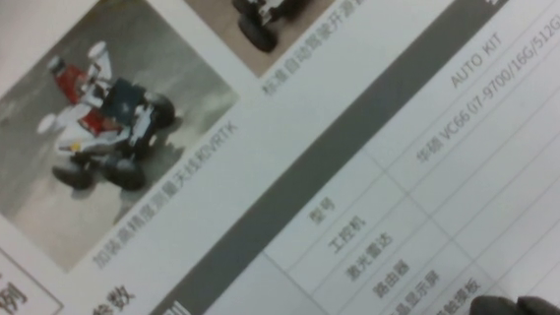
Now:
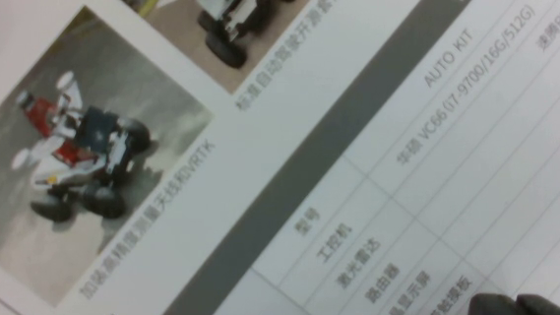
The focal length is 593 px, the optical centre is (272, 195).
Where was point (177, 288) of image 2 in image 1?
[189, 265]
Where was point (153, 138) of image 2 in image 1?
[177, 114]
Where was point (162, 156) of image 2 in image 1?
[185, 133]
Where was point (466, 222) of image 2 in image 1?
[480, 226]
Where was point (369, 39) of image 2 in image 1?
[399, 35]
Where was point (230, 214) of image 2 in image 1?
[247, 196]
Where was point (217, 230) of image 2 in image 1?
[233, 212]
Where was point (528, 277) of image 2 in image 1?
[536, 285]
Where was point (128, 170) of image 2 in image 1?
[150, 144]
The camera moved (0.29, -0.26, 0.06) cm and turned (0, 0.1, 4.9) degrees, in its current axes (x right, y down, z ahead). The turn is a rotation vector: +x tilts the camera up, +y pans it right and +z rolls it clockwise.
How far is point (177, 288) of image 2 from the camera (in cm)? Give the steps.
Match in image 1: (189, 265)
Lens distortion: small
With the camera's turn undone = (189, 265) rotated by (0, -0.1, -4.9) degrees = (194, 272)
Disparity in x = 194 - 177 = 17 px
Pixels from centre = 194 - 272 = -78 px
Depth = (focal length · move right - pixels from centre · move ahead) / disparity = (593 · 0.29 - (-78) · 0.06) / 17 = (171.97 - (-4.68)) / 17 = 176.65 / 17 = 10.4 cm
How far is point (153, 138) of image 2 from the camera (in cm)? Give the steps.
Match in image 1: (177, 114)
Lens distortion: small
With the camera's turn undone = (177, 114) rotated by (0, -0.1, -4.9) degrees = (169, 122)
Disparity in x = 169 - 153 = 16 px
Pixels from centre = 169 - 272 = -103 px
Depth = (focal length · move right - pixels from centre · move ahead) / disparity = (593 · 0.29 - (-103) · 0.06) / 16 = (171.97 - (-6.18)) / 16 = 178.15 / 16 = 11.1 cm
